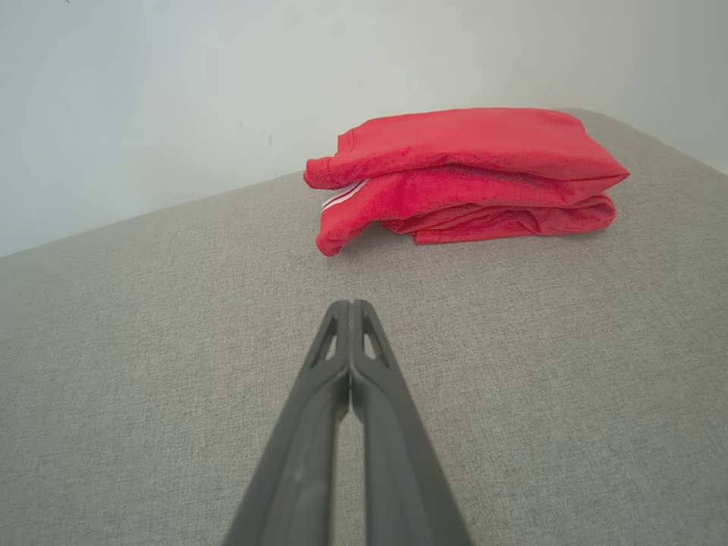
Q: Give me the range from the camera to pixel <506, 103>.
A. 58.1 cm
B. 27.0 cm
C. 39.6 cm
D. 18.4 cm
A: A.
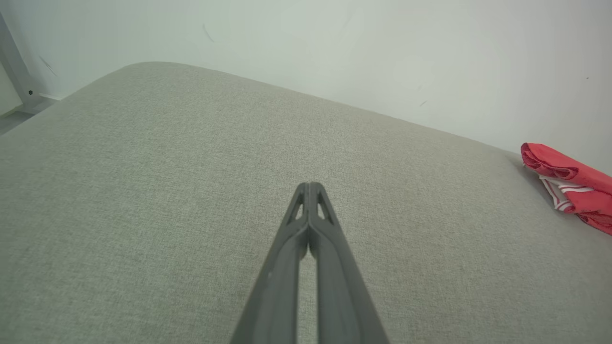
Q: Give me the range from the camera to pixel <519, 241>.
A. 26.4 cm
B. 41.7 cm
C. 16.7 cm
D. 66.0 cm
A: A.
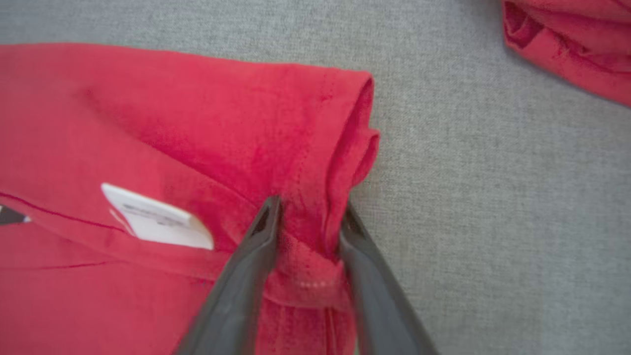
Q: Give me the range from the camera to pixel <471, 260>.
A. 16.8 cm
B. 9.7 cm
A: B.
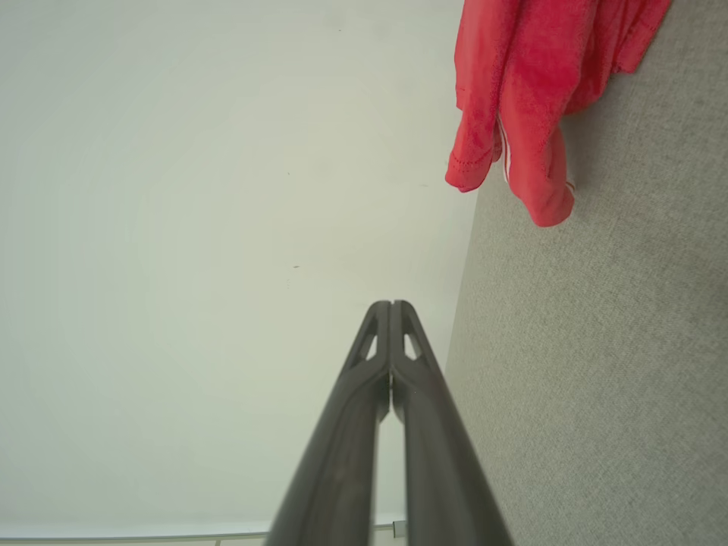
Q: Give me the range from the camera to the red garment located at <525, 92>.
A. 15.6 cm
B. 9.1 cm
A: A.
